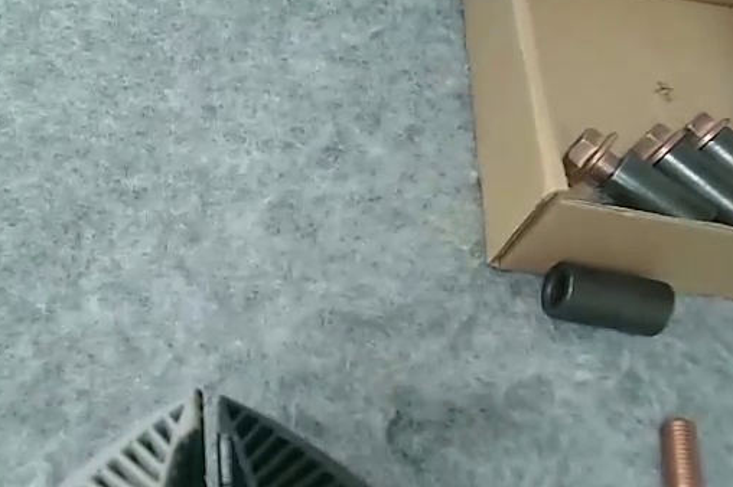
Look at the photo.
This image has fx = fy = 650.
<question>Set the gripper width for the loose sleeve: how wide is it, in cm?</question>
<answer>1.7 centimetres</answer>
<question>distance between the loose sleeve at (605,298) and the table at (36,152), in cm?</question>
<answer>17.9 centimetres</answer>
